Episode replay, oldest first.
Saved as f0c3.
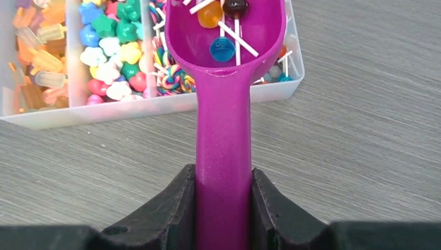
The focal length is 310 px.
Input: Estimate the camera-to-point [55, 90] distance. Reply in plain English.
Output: I'd estimate 319 mm.
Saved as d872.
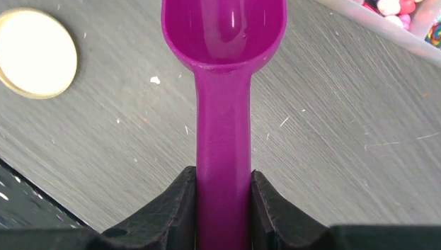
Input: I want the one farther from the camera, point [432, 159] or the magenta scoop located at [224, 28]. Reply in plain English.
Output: Point [432, 159] lies farther out.
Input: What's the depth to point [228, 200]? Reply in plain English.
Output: It's 114 mm away.
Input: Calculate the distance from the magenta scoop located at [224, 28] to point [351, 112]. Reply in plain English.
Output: Around 268 mm.
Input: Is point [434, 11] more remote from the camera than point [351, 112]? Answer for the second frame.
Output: No.
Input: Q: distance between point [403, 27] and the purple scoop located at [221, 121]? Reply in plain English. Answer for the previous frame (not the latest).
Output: Around 333 mm.
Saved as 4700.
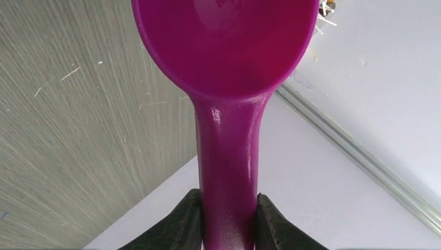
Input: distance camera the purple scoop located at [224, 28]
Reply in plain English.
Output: Around 95 mm.
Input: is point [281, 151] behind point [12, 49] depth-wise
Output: Yes.
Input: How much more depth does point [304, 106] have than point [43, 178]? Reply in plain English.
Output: Just about 408 mm.
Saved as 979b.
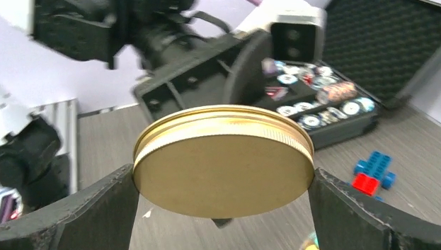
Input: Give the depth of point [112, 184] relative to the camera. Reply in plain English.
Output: Approximately 117 mm.
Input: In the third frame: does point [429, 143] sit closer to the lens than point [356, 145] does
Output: Yes.
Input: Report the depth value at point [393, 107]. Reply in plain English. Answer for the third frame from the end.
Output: 360 mm.
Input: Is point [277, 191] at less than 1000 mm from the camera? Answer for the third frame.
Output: Yes.
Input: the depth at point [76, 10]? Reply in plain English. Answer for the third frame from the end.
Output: Around 315 mm.
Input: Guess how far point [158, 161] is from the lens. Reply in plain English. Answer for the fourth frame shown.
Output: It's roughly 122 mm from the lens.
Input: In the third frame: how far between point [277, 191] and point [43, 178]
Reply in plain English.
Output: About 441 mm apart.
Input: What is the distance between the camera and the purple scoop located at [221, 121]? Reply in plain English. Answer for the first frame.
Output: It's roughly 121 mm from the lens.
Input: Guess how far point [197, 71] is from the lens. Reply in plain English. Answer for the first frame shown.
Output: It's 128 mm away.
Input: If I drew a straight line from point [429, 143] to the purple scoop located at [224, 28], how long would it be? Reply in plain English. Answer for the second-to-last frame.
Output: Roughly 641 mm.
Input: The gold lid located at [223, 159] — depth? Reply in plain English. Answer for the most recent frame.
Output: Somewhere near 120 mm.
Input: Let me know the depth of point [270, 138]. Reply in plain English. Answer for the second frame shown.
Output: I'd estimate 362 mm.
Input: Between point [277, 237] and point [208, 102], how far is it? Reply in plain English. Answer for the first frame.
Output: Somewhere around 71 mm.
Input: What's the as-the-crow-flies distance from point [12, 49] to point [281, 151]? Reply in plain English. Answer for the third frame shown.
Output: About 552 mm.
